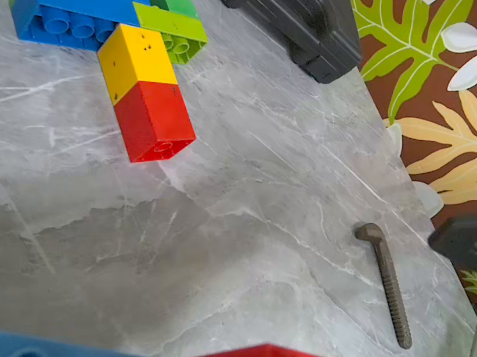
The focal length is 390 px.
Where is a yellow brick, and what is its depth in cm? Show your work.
Position in the image: (135, 60)
Edge pixels: (102, 69), (165, 47)
Size in the image = √((165 − 102)² + (69 − 47)²) = 67 px
Real size ≈ 4.3 cm
Distance from the camera = focal length × real size / size in the image = 390 × 4.3 / 67 = 25.0 cm
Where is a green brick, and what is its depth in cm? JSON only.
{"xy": [181, 31], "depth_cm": 28.8}
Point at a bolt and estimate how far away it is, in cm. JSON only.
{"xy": [367, 232], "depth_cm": 42.1}
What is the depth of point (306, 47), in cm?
44.9
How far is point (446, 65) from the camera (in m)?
0.62
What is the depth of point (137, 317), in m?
0.21
